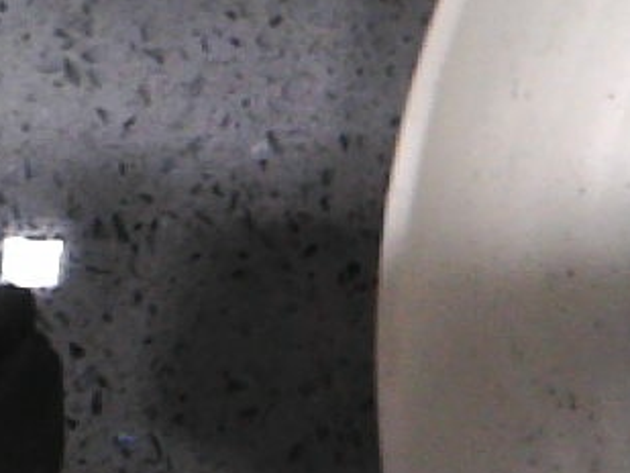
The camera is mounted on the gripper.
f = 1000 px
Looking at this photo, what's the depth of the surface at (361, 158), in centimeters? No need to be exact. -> 14
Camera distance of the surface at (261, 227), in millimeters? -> 141
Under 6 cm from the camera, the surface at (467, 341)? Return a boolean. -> False
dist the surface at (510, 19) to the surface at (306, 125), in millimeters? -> 34
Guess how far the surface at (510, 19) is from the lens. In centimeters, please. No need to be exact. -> 12
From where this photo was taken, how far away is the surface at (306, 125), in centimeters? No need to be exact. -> 14
